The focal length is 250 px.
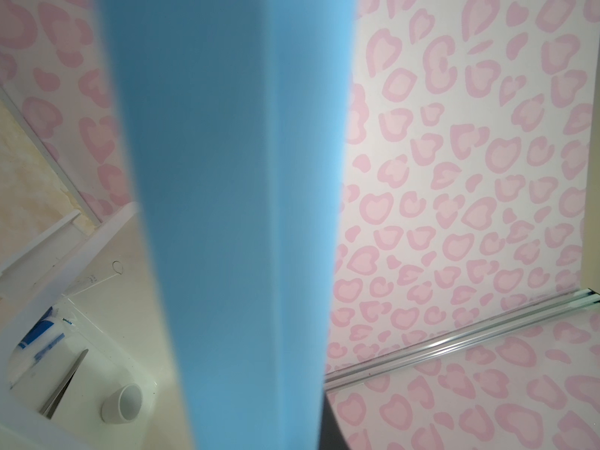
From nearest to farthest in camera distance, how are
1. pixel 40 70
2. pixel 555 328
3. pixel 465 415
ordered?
pixel 40 70, pixel 465 415, pixel 555 328

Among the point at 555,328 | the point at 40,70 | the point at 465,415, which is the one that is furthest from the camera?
the point at 555,328

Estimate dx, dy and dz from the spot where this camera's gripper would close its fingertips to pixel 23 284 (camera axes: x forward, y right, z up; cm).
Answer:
(7.6, -19.9, 0.9)

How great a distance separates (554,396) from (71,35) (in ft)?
3.531

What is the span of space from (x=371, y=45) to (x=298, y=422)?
0.509 meters

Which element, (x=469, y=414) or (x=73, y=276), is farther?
(x=469, y=414)

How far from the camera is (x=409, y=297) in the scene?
648 millimetres

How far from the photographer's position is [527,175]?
57.1 centimetres

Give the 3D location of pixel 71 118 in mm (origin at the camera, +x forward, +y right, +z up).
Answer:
(388, -385, 169)

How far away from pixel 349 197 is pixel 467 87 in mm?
274

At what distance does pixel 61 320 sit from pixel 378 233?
0.567 m

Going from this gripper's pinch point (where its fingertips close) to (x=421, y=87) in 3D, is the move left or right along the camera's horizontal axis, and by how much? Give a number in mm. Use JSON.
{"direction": "right", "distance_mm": 224}

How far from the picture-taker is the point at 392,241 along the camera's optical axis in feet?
1.916

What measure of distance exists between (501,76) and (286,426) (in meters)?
0.633

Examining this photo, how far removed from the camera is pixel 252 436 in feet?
0.200

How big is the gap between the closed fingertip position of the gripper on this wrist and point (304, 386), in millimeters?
39

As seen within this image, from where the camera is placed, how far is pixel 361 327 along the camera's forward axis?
0.662 meters

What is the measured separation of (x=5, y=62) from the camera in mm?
346

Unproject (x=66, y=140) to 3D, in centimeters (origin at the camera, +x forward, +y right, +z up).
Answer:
(39.9, -40.6, 13.8)

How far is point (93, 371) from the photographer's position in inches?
13.03

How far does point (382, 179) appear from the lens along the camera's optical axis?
528mm

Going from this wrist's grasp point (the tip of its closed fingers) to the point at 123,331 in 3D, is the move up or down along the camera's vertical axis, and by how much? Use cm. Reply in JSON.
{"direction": "down", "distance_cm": 10.7}

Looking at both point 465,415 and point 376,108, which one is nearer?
point 376,108

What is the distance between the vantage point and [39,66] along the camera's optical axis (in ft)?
1.166

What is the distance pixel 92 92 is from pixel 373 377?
0.853 metres

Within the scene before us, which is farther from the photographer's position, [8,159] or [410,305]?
[410,305]

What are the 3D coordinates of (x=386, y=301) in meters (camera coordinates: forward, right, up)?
(0.642, 0.208, -0.176)
